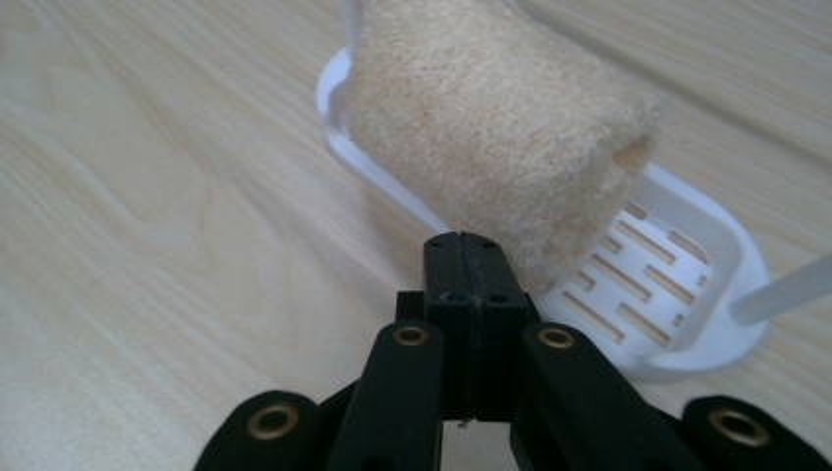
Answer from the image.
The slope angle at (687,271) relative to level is 1°.
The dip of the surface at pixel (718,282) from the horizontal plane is 85°.
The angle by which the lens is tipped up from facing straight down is 28°.
